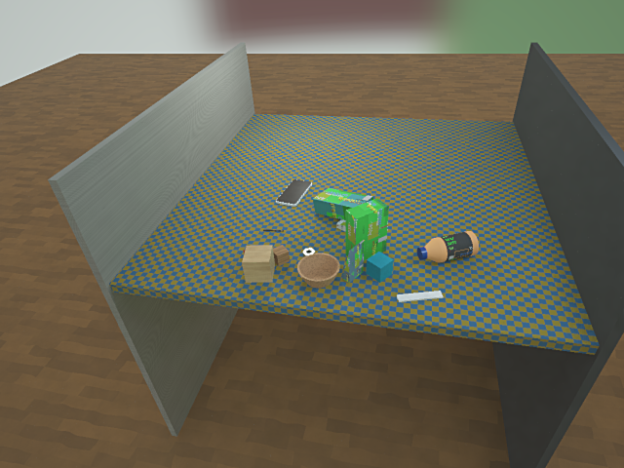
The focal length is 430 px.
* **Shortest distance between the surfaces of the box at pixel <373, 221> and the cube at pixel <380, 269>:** 3.3cm
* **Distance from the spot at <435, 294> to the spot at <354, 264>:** 18.9cm
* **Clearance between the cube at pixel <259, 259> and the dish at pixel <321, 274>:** 6.1cm
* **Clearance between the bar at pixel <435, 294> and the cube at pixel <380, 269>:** 5.4cm
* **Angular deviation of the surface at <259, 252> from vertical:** 90 degrees
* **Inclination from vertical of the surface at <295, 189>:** 90 degrees
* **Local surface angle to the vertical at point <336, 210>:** 1 degree
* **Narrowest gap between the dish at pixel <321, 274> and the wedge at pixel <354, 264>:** 1.1cm
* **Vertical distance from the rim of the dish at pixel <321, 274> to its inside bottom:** 3.5cm
